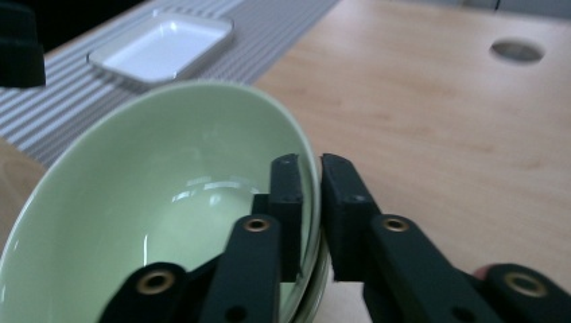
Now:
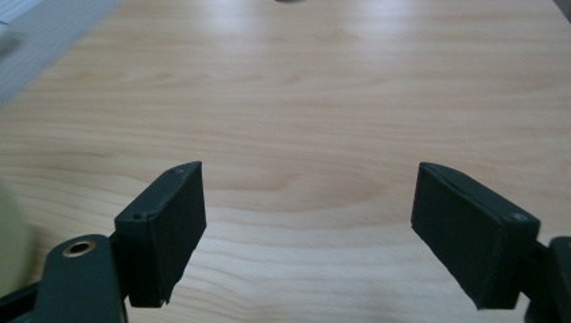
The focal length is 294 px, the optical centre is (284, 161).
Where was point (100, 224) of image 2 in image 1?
hidden
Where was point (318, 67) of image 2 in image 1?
[564, 159]
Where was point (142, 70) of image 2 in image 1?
[359, 103]
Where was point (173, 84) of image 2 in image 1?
[394, 129]
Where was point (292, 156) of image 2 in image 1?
[546, 263]
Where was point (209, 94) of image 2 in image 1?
[436, 154]
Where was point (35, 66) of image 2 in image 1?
[254, 69]
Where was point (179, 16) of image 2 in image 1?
[389, 49]
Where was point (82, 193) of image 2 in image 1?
hidden
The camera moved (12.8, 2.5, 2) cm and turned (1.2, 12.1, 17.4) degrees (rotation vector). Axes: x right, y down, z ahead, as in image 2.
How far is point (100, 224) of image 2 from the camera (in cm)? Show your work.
Same point in image 1: hidden, so can't triangulate
Estimated depth ≈ 17.6 cm
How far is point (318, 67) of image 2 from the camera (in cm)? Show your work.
Same point in image 1: (564, 159)
Lens distortion: small
Corrected for the turn = (564, 159) rotated by (-1.2, -12.1, -17.4) degrees = (454, 102)
Shift in x = 454 - 318 = 136 px
Pixels from centre = 454 - 284 = 170 px
Depth = (focal length · move right - pixels from centre · move ahead) / shift = (294 · 12.8 - 170 · 2) / 136 = (3763.2 - 340) / 136 = 3423.2 / 136 = 25.2 cm
